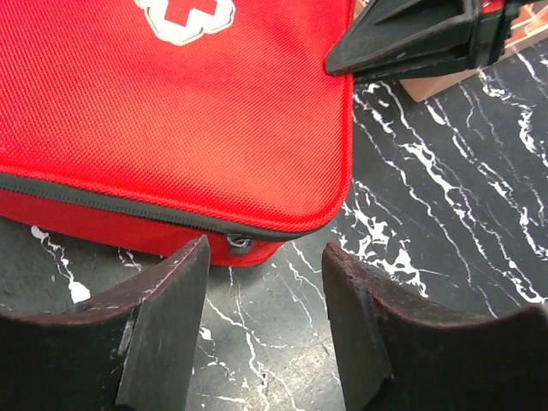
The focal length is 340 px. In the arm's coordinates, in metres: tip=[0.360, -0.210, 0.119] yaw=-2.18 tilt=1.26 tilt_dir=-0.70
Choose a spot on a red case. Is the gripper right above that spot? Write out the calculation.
Red case: pixel (163, 122)
Where the gripper would land: (225, 285)
Offset right in the image ~ -0.049 m
Offset up in the image ~ 0.057 m
Image right, in the arm's axes = (cos(yaw), sin(yaw)) = (cos(-2.18), sin(-2.18)) = (-0.572, -0.820)
Image up, in the arm's axes = (-sin(yaw), cos(yaw)) = (0.820, -0.572)
Move = offset right * image right + offset up * image up = -0.049 * (-0.572, -0.820) + 0.057 * (0.820, -0.572) = (0.075, 0.008) m
Goal = tip + move = (0.360, -0.210) + (0.075, 0.008) = (0.435, -0.202) m
Length of the move = sqrt(0.075**2 + 0.008**2) = 0.075 m
Lined up (within 0.02 m)? 0.075 >= 0.02, so no
